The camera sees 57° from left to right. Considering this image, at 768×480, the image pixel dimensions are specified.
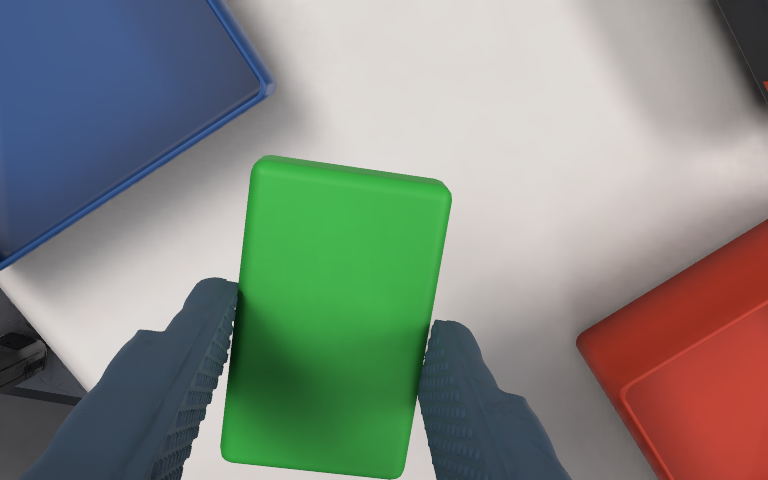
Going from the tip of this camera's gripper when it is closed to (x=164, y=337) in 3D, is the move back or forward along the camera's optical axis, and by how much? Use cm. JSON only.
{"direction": "back", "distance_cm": 5.3}

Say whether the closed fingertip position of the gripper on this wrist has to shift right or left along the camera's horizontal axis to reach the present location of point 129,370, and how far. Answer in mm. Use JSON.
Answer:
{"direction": "left", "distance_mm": 33}

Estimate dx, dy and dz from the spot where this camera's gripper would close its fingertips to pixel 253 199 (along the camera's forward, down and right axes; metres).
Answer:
(-0.016, -0.039, -0.019)

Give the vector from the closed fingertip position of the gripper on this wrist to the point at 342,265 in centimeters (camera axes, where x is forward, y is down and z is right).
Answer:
(-1.1, -2.2, 0.4)

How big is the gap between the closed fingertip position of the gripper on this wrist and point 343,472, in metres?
0.040

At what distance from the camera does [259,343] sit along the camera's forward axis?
0.651 ft

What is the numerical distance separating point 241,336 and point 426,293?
0.173ft

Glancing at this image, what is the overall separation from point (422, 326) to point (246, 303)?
0.049 meters

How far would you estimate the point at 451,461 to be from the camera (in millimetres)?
156

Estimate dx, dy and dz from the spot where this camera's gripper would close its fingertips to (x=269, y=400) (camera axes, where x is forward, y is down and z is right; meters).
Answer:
(-0.003, 0.017, -0.017)

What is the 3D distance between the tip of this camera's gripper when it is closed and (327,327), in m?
0.009

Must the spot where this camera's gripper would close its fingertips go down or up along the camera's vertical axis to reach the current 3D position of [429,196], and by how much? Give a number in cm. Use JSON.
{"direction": "up", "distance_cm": 4.0}

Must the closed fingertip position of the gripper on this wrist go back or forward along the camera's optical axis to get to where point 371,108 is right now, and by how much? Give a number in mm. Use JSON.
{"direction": "forward", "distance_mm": 215}

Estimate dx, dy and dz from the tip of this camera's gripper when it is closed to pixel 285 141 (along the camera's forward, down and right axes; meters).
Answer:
(0.217, -0.087, -0.043)

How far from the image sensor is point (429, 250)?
0.639ft

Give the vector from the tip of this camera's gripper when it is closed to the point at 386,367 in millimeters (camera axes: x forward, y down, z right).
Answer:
(-4, 8, 16)

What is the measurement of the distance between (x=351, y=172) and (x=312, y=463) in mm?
86

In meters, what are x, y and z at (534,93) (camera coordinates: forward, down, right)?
(0.424, -0.087, 0.089)

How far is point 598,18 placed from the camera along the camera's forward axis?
41.6cm

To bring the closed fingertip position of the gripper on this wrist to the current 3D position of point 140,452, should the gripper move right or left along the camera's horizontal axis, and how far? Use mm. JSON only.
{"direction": "left", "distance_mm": 22}
